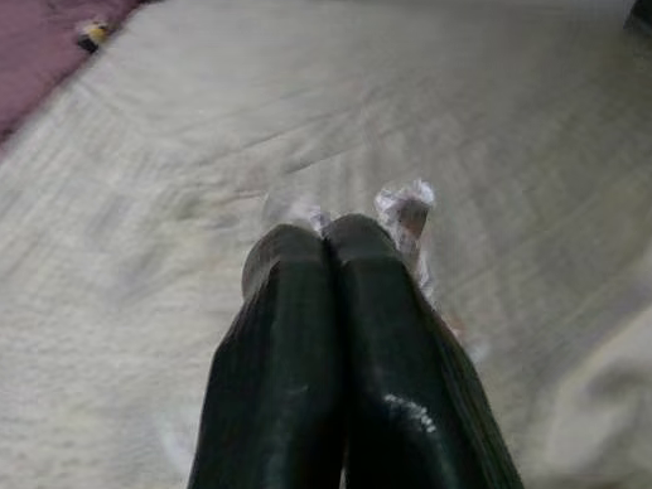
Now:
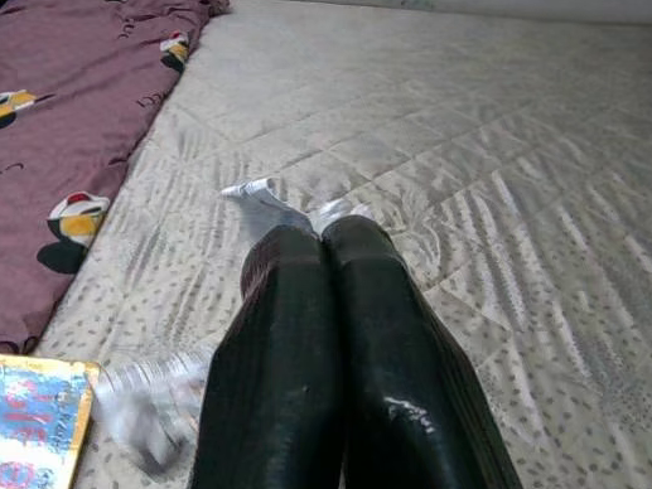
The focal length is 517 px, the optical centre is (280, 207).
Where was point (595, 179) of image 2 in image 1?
[455, 154]
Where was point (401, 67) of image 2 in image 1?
[309, 52]
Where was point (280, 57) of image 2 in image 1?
[196, 41]
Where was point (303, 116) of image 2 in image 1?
[197, 94]
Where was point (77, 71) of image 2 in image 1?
out of view
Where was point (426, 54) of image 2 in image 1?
[339, 41]
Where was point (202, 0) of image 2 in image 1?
out of view
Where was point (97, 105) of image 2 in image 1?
[1, 80]
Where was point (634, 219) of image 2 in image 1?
[477, 190]
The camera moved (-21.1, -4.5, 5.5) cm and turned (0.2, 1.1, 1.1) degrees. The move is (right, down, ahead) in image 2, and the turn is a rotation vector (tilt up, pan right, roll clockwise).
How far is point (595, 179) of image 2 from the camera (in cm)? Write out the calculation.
In image 1: (455, 154)
Lens distortion: small
Corrected for the turn = (455, 154) rotated by (-0.2, -1.1, -1.1) degrees = (443, 153)
Parallax in x = 443 - 595 = -152 px
Pixels from centre = 443 - 280 = 163 px
Depth = (focal length * move right - pixels from centre * move ahead) / parallax = (517 * (-21.1) - 163 * 5.5) / (-152) = (-10908.7 - 896.5) / (-152) = -11805.2 / (-152) = 77.7 cm
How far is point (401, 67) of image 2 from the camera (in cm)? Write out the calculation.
In image 1: (309, 52)
Lens distortion: small
Corrected for the turn = (309, 52) rotated by (-0.2, -1.1, -1.1) degrees = (296, 54)
Parallax in x = 296 - 401 = -105 px
Pixels from centre = 296 - 280 = 16 px
Depth = (focal length * move right - pixels from centre * move ahead) / parallax = (517 * (-21.1) - 16 * 5.5) / (-105) = (-10908.7 - 88) / (-105) = -10996.7 / (-105) = 104.7 cm
